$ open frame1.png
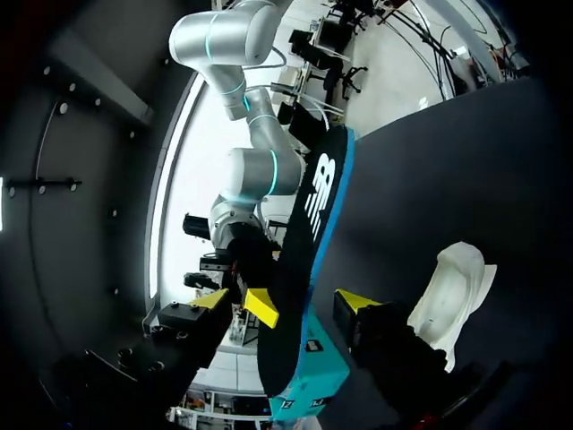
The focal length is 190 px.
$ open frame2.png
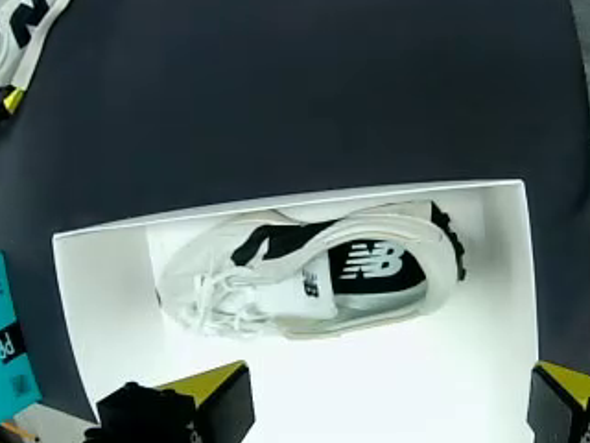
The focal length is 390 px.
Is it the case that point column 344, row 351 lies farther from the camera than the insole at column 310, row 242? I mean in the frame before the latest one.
Yes.
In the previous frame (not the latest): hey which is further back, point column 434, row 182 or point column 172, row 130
That would be point column 172, row 130.
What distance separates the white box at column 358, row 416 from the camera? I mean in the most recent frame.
Maybe 375 mm.
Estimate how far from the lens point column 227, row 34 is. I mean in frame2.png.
I'd say 387 mm.
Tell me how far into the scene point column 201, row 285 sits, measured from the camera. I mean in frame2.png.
Its depth is about 335 mm.
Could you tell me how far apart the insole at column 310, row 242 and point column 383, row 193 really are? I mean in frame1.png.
That's roughly 428 mm.
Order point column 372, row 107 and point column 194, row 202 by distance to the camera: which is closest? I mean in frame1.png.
Point column 372, row 107 is the nearer one.
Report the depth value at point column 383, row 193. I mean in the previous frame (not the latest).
Roughly 457 mm.
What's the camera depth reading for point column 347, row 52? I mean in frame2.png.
Looks like 347 mm.
